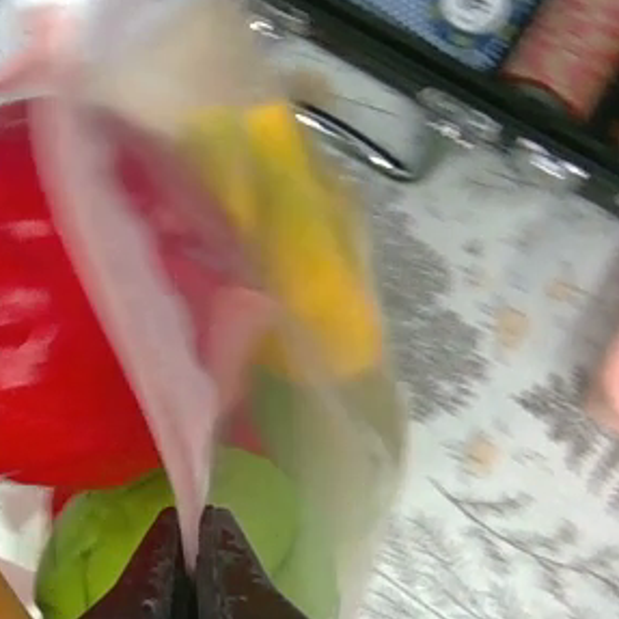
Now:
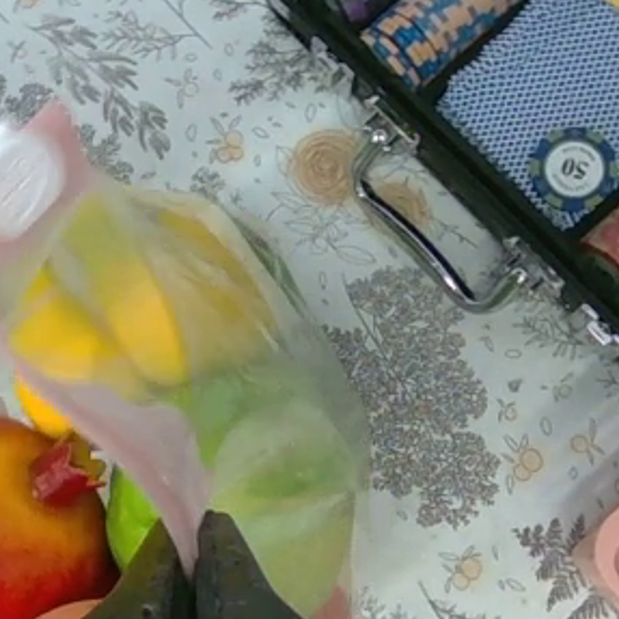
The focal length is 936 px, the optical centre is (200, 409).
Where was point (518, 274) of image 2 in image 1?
[445, 128]
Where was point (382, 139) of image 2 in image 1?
[266, 26]
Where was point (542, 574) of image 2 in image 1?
[556, 435]
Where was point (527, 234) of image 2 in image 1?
[443, 82]
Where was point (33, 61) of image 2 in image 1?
out of view
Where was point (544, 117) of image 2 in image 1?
out of view
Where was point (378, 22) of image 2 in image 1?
out of view
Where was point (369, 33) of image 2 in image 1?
out of view
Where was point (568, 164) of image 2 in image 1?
out of view
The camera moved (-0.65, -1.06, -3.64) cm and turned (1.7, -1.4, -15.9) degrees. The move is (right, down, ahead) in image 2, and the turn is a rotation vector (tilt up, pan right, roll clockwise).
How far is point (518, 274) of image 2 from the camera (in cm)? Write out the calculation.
Match in image 1: (445, 128)
Lens distortion: small
Corrected for the turn = (445, 128) rotated by (-1.7, 1.4, 15.9) degrees = (531, 236)
Parallax in y = 236 - 274 = -38 px
Pixels from centre = 236 - 409 = -173 px
Depth = (focal length * move down - pixels from centre * move ahead) / parallax = (936 * (-1.06) - (-173) * (-3.64)) / (-38) = (-992.16 - 629.72) / (-38) = -1621.88 / (-38) = 42.7 cm
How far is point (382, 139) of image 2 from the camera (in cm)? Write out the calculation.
Match in image 1: (266, 26)
Lens distortion: small
Corrected for the turn = (266, 26) rotated by (-1.7, 1.4, 15.9) degrees = (386, 92)
Parallax in y = 92 - 139 = -47 px
Pixels from centre = 92 - 409 = -317 px
Depth = (focal length * move down - pixels from centre * move ahead) / parallax = (936 * (-1.06) - (-317) * (-3.64)) / (-47) = (-992.16 - 1153.88) / (-47) = -2146.04 / (-47) = 45.7 cm
